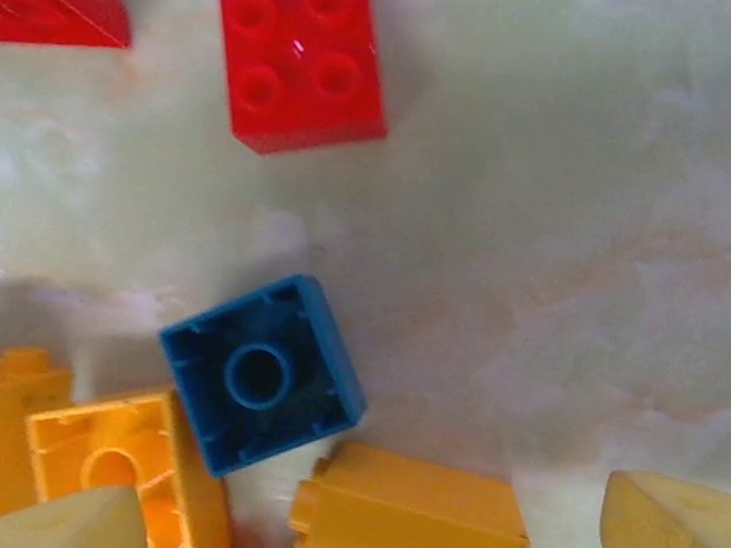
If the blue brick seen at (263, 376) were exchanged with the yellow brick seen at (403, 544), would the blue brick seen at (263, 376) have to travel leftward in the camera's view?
No.
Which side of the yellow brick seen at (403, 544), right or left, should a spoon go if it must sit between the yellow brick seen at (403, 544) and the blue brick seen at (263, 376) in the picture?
Left.
